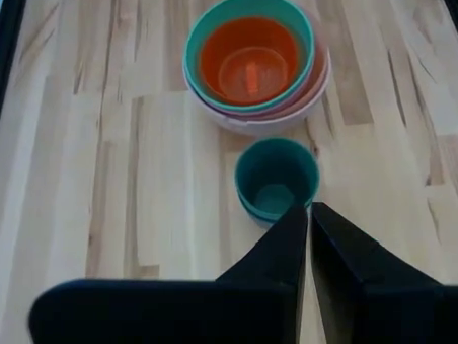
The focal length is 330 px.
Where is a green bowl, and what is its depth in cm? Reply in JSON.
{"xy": [265, 4], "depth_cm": 39.5}
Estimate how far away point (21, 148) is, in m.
0.45
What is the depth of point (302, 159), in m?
0.33
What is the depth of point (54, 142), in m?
0.45
